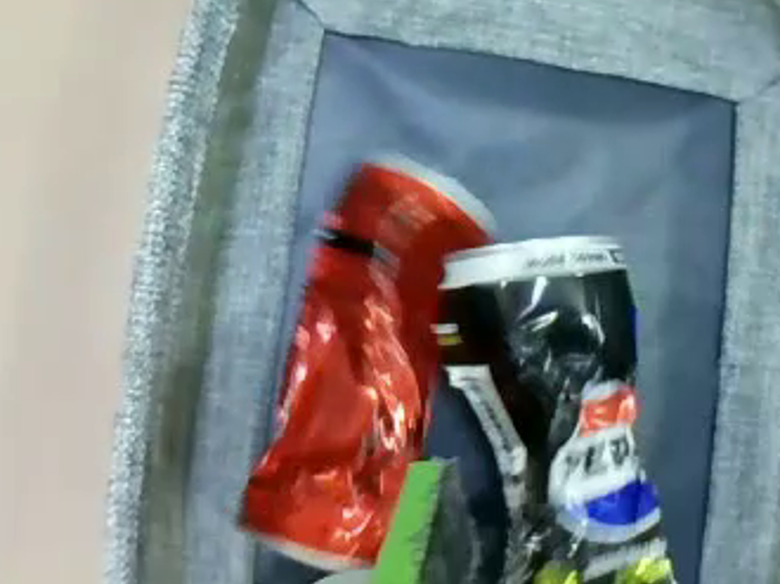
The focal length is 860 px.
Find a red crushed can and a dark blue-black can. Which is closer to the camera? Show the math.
Red crushed can: at (353, 391), depth ≈ 25.5 cm
Dark blue-black can: at (559, 450), depth ≈ 22.9 cm
Compare the depths: 22.9 < 25.5
Answer: dark blue-black can
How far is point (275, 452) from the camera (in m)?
0.251
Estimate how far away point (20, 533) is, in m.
0.277
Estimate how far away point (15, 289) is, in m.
0.289
